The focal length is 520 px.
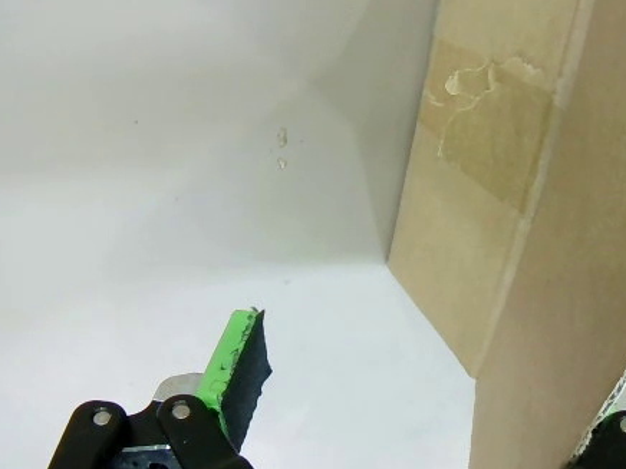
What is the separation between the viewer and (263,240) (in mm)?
290

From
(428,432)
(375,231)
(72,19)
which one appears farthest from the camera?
(428,432)

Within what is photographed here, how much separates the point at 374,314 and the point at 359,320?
1.1 cm

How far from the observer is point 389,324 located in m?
0.36

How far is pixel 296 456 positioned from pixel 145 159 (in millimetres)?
291

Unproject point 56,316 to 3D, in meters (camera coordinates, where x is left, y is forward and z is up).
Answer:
(0.146, 0.269, -0.047)

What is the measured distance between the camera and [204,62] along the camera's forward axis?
0.23 m

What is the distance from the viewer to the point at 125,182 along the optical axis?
9.62 inches

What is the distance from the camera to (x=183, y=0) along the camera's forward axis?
20.8cm

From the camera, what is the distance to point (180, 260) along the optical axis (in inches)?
10.94

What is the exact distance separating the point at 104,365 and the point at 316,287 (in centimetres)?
14.2

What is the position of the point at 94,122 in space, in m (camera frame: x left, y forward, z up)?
(0.102, 0.223, 0.050)

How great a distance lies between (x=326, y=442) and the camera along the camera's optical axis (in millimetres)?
419

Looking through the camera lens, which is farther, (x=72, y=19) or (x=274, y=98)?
(x=274, y=98)

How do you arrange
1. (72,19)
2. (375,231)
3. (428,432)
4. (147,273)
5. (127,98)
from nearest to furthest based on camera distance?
(72,19) < (127,98) < (147,273) < (375,231) < (428,432)

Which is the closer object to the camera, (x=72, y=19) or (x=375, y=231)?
(x=72, y=19)

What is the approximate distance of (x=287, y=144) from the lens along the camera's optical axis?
26.3 centimetres

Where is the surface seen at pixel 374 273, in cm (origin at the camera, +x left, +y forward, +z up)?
(-3.9, 33.2, -2.5)

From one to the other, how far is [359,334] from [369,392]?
7.1 centimetres

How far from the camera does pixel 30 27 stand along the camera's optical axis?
0.624 feet

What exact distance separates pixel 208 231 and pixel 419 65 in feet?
0.47

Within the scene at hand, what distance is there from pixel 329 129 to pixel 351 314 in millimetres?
134

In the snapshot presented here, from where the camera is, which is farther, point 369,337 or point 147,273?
point 369,337
